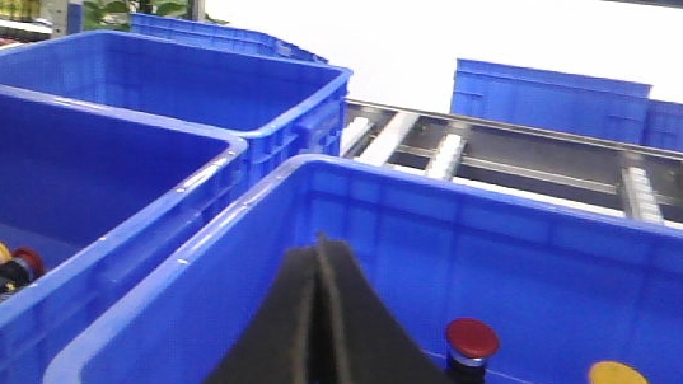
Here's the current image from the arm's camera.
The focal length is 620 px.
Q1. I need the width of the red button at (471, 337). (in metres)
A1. roughly 0.036 m

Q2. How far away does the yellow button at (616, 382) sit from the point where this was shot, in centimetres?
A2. roughly 40.0 cm

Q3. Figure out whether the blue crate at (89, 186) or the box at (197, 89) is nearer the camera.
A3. the blue crate

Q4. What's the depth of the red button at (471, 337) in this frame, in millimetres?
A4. roughly 435 mm

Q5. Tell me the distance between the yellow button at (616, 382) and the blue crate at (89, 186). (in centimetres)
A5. roughly 46.7 cm

